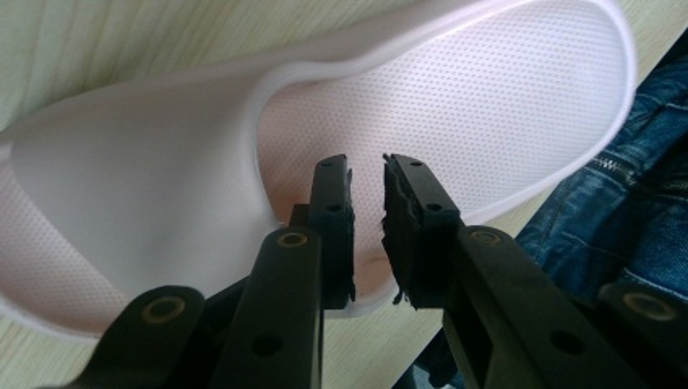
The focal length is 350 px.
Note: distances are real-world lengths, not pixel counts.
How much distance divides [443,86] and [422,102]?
1.1cm

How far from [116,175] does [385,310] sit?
0.461ft

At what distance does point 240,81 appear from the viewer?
0.434 ft

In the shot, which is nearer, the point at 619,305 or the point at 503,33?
the point at 619,305

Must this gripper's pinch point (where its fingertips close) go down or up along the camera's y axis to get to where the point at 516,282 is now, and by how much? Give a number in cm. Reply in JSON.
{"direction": "down", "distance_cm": 2.1}

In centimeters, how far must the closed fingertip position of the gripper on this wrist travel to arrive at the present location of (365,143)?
5.3

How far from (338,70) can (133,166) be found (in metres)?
0.081

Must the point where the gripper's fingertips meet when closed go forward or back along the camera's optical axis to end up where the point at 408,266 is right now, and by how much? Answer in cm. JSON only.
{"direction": "back", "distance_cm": 1.9}

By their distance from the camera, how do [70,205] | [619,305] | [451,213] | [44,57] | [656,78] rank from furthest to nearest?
1. [656,78]
2. [44,57]
3. [70,205]
4. [451,213]
5. [619,305]

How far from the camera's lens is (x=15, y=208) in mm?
115

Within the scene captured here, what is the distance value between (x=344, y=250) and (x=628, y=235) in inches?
7.88

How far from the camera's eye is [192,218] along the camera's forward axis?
0.415 ft

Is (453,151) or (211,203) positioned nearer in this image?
(211,203)

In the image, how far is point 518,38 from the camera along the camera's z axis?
0.483ft

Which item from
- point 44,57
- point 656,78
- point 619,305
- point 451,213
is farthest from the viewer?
point 656,78

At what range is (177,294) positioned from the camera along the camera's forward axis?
63 mm

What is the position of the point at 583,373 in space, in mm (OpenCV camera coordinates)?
(32, 24, 47)

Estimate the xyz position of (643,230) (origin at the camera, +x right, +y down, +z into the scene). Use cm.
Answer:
(16.6, 2.0, 19.3)

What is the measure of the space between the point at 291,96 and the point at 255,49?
27 mm

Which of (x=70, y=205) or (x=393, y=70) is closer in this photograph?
(x=70, y=205)

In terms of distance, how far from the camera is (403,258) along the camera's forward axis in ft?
0.307

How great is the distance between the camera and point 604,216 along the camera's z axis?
215 millimetres

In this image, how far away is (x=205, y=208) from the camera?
0.127 m

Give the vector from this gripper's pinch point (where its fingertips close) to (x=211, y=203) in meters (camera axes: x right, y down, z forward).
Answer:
(-0.052, 0.008, 0.019)

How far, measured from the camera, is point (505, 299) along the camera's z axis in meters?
0.061

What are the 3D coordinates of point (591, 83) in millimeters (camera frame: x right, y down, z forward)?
(115, -52, 162)

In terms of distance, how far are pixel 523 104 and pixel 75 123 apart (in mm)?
175
